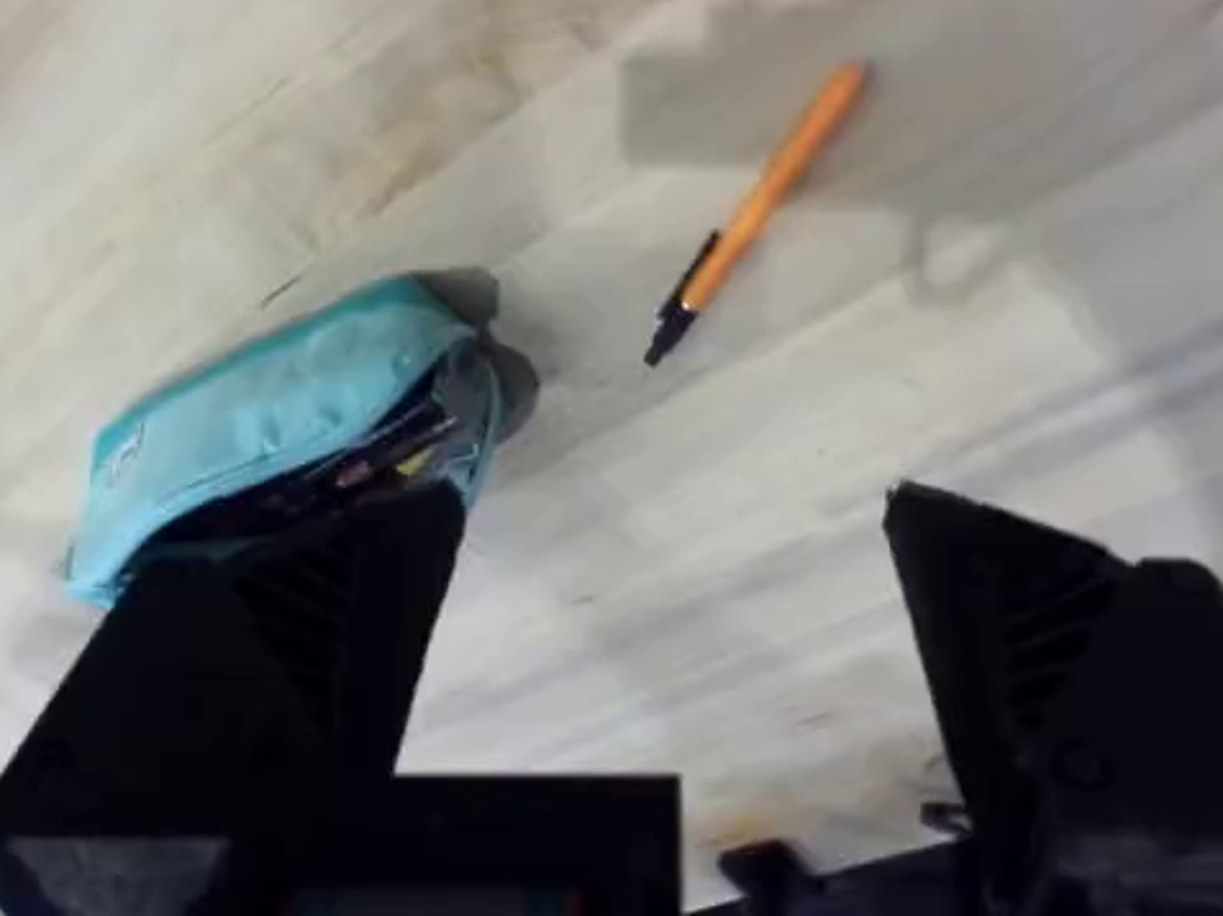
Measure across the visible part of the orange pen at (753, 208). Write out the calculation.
Physical size ≈ 14.4 cm
Endpoints: (646, 356), (860, 61)
Size in pixels = √((860 - 646)² + (356 - 61)²) = 364 px
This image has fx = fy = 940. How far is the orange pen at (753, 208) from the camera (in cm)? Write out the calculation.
Distance from the camera = focal length · physical size / size in pixels = 940 · 14.4 / 364 = 37.2 cm
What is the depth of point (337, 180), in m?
0.40
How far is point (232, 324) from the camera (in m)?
0.44
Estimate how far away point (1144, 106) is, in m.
0.33
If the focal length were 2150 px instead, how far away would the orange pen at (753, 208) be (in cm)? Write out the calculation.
Distance from the camera = focal length · physical size / size in pixels = 2150 · 14.4 / 364 = 85.1 cm
